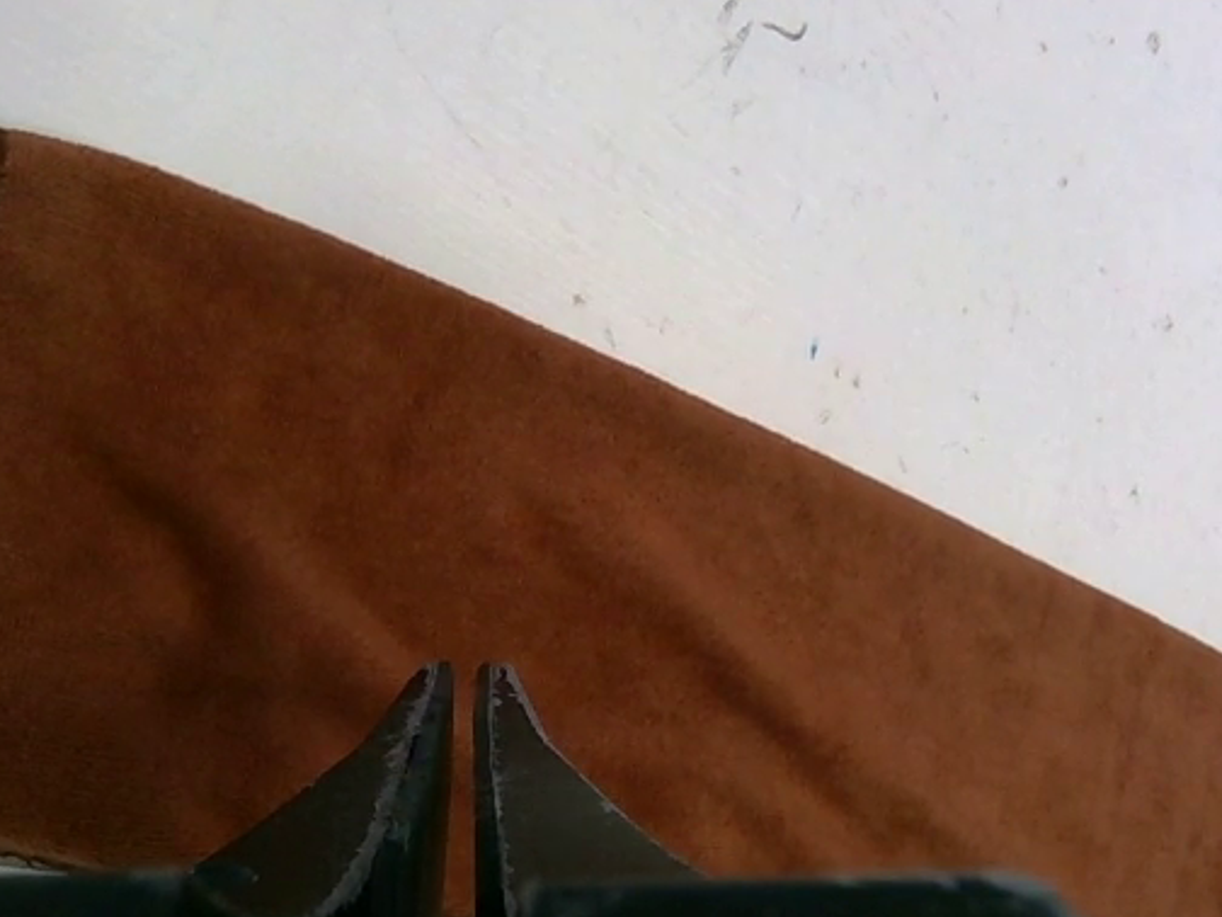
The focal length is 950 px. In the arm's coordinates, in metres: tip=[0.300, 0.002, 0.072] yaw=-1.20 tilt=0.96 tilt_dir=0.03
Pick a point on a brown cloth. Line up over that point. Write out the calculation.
Brown cloth: at (217, 469)
Spot straight below the gripper: (359, 644)
Offset right in the image ≈ -0.029 m
Offset up in the image ≈ 0.035 m
Image right, in the arm's axes = (cos(yaw), sin(yaw)) = (cos(-1.20), sin(-1.20)) = (0.362, -0.932)
Image up, in the arm's axes = (-sin(yaw), cos(yaw)) = (0.932, 0.362)
Move = offset right × image right + offset up × image up = -0.029 × (0.362, -0.932) + 0.035 × (0.932, 0.362) = (0.022, 0.040) m
Goal = tip + move = (0.300, 0.002) + (0.022, 0.040) = (0.322, 0.042) m
Distance to move = √(0.022² + 0.040²) = 0.046 m
Lined up to begin with (within 0.02 m)? 0.046 ≥ 0.02, so no
